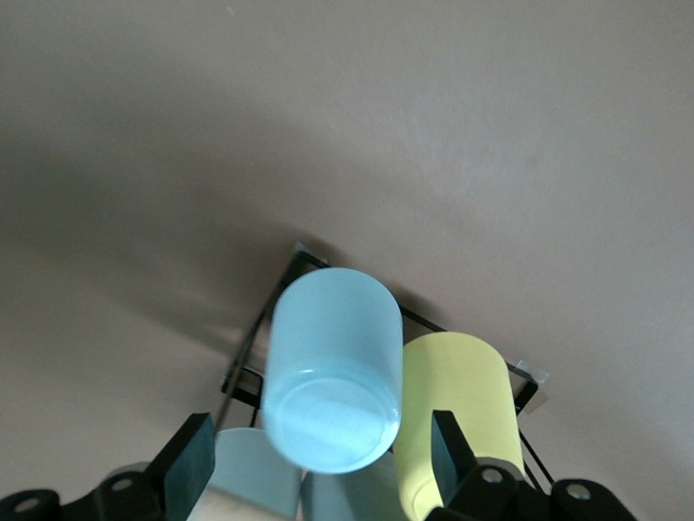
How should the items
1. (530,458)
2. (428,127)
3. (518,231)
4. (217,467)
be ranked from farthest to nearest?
(530,458), (518,231), (428,127), (217,467)

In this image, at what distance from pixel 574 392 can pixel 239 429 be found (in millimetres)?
283

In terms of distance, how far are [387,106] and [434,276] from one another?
128 mm

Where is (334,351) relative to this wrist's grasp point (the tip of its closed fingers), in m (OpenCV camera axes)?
(0.004, -0.027, 0.010)

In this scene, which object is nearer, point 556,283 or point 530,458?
point 556,283

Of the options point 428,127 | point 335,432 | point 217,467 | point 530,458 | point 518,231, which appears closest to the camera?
point 335,432

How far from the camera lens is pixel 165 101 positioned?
0.276m

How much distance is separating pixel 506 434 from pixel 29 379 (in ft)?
1.168

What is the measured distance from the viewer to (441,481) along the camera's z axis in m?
0.133

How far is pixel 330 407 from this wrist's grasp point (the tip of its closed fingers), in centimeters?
0.9

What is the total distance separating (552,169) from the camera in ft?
0.994

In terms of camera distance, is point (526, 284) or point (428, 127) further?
point (526, 284)

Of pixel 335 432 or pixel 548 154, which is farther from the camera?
pixel 548 154

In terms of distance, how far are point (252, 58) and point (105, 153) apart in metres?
0.119

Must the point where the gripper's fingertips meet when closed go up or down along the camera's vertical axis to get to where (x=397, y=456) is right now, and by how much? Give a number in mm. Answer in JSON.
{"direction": "down", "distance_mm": 34}

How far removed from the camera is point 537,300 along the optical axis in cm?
33.4

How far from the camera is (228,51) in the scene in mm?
269

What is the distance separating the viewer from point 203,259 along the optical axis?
31.0 cm

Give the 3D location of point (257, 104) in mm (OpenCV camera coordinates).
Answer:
(-62, -107, 279)

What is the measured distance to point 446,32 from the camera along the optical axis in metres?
0.271

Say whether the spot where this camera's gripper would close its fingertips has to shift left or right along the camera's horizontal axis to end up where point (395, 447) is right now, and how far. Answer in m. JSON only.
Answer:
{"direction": "right", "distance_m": 0.034}

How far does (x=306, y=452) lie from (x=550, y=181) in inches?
9.90

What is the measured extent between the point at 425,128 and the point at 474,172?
0.155 feet

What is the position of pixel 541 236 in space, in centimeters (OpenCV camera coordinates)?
(14.5, -2.2, 31.8)

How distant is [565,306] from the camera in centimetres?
33.7

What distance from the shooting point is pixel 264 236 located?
1.006ft

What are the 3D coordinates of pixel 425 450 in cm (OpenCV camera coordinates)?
(3.6, 8.8, 19.8)
